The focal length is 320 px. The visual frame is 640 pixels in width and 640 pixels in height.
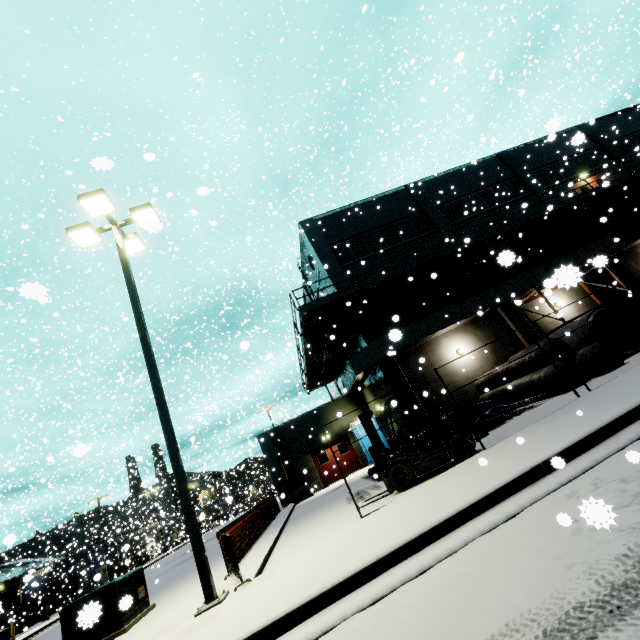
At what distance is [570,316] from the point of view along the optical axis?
18.5 metres

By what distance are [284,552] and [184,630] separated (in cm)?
328

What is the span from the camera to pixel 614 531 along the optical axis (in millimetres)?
2832

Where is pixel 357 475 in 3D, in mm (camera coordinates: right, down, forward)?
(2221, 9210, 18953)

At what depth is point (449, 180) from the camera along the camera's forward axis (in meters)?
22.9

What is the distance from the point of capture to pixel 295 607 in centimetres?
396

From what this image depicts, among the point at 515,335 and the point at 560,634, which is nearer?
the point at 560,634

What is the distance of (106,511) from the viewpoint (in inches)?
2116

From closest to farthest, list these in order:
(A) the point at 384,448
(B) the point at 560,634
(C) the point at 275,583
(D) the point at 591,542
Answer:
(B) the point at 560,634 < (D) the point at 591,542 < (C) the point at 275,583 < (A) the point at 384,448

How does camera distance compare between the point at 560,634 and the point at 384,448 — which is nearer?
the point at 560,634

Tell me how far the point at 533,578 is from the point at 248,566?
7282 mm

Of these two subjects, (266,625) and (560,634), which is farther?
(266,625)

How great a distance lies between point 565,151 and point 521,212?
7.86 metres

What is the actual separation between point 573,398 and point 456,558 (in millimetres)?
7768

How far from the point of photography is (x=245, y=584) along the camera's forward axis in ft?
20.6

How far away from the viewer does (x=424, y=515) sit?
4906 mm

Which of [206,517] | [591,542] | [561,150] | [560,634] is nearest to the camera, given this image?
[560,634]

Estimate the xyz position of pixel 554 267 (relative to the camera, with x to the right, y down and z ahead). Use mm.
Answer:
(13385, -2997, 18266)

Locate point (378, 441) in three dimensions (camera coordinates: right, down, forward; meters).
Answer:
(1.64, 3.41, 8.98)

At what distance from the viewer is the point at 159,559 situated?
136ft

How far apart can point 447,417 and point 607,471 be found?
4.29 m

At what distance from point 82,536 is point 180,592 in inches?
2170

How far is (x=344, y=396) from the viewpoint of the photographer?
24328 mm
